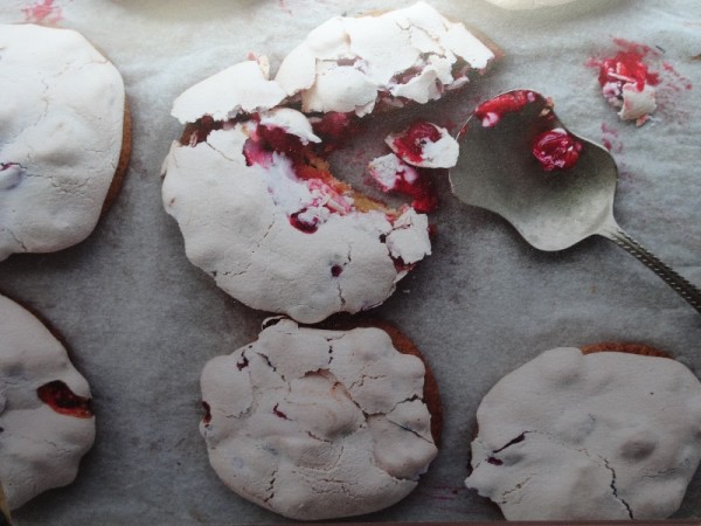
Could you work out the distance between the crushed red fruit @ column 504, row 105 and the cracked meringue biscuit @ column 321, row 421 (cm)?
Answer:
Roughly 13.0 centimetres.
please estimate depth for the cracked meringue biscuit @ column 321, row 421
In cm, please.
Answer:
Roughly 33.6 centimetres.
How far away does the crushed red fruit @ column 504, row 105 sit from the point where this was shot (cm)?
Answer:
Roughly 34.1 centimetres.
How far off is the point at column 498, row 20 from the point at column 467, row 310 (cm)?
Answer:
Roughly 10.8 centimetres.
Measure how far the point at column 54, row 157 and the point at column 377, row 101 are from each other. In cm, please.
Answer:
Roughly 11.6 centimetres.
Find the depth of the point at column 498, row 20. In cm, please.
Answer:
Roughly 35.2 centimetres.
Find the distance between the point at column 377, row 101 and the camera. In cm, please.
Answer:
Roughly 33.9 centimetres.
